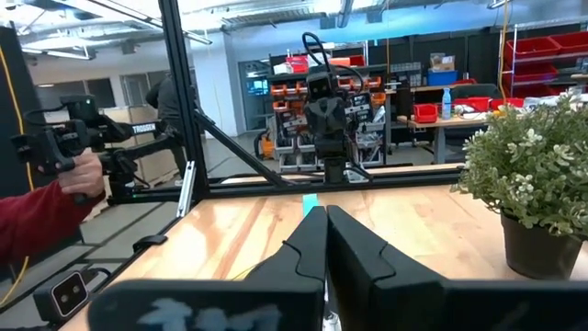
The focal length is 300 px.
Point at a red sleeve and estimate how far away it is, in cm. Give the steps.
Position in the image: (41, 221)
Edge pixels: (39, 189), (57, 242)
Span in pixels = sqrt((57 - 39)^2 + (242 - 189)^2) = 56 px
True span ≈ 11.2 cm
Depth = focal length * true span / span in pixels = 300 * 11.2 / 56 = 60.0 cm
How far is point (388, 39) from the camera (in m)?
3.605
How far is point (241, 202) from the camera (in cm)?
73.5
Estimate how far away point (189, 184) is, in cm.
72.9
